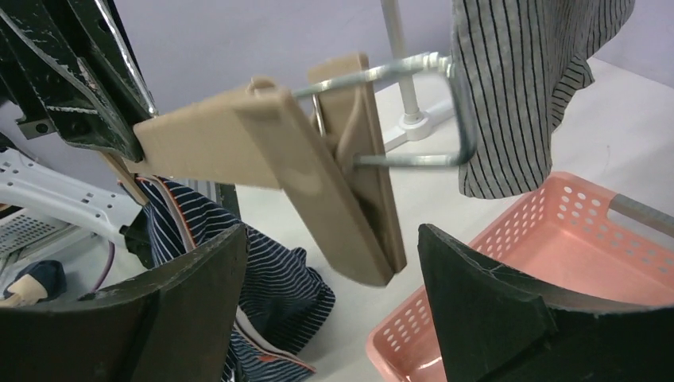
Measured from the fingertips, the pink basket at 555,238 is 38.6 centimeters away.
